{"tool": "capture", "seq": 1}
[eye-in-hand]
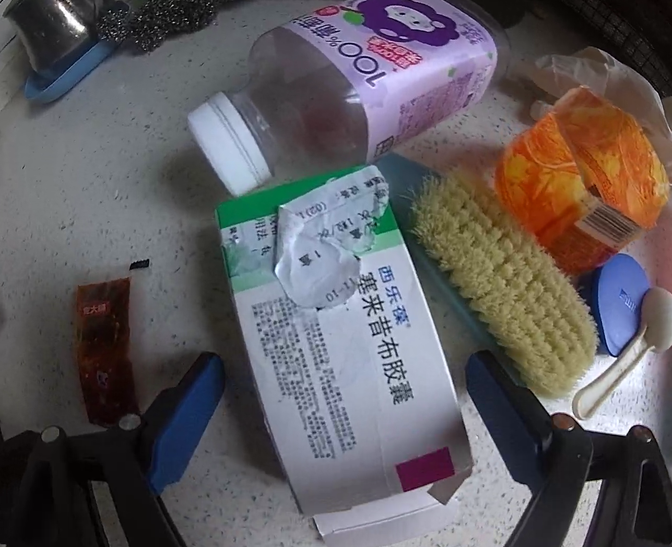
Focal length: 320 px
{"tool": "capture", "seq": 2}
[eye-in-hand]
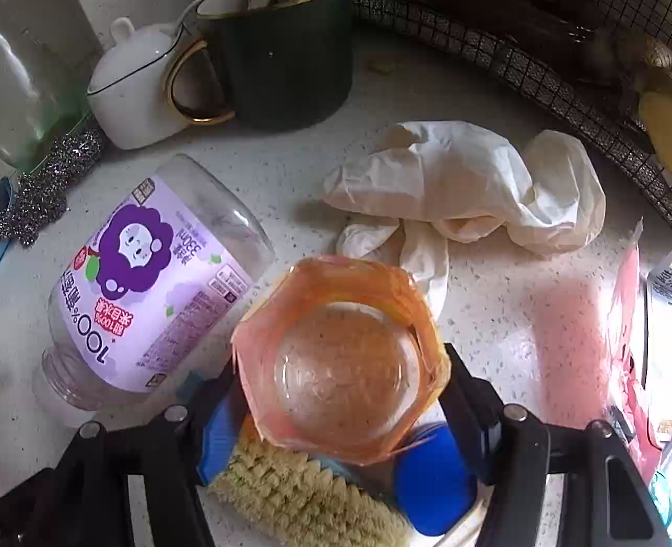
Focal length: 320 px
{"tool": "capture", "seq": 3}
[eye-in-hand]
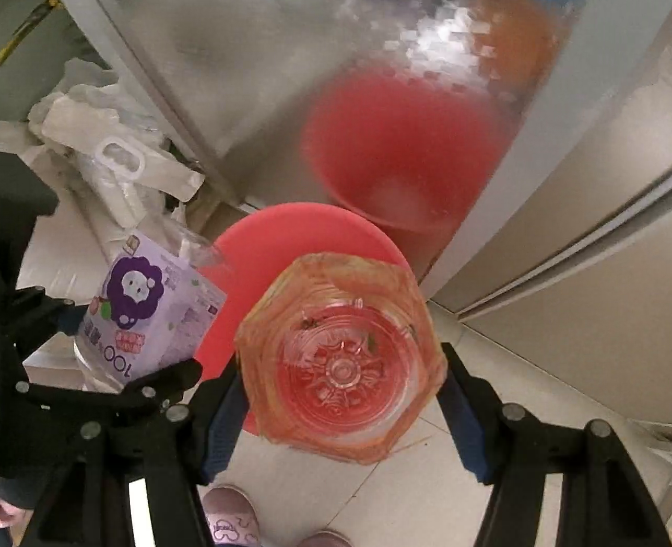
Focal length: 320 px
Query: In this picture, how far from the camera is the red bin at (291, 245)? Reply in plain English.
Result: Approximately 12.3 inches.
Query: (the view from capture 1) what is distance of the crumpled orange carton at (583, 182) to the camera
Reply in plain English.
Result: Looks like 2.7 inches.
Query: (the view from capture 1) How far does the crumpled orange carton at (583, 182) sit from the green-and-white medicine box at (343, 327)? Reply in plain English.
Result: It's about 3.2 inches.
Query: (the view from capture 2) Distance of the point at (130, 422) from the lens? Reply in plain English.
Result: 4.4 inches, roughly.
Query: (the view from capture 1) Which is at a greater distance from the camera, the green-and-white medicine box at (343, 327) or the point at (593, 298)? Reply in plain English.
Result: The farther one is the point at (593, 298).
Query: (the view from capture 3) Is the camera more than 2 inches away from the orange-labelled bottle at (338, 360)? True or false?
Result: true
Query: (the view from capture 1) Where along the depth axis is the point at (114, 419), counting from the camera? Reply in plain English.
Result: Looks like 3.4 inches.
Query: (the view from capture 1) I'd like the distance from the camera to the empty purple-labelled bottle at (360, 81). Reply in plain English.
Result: Approximately 2.9 inches.
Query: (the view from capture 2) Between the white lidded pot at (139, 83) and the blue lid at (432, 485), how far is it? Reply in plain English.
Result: The distance is about 10.3 inches.
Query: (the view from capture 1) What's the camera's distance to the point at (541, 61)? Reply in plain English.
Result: It's 5.0 inches away.
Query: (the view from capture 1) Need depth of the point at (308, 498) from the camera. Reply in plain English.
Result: Estimated at 2.5 inches.
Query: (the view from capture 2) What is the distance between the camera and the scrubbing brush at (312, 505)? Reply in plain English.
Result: Close to 3.8 inches.
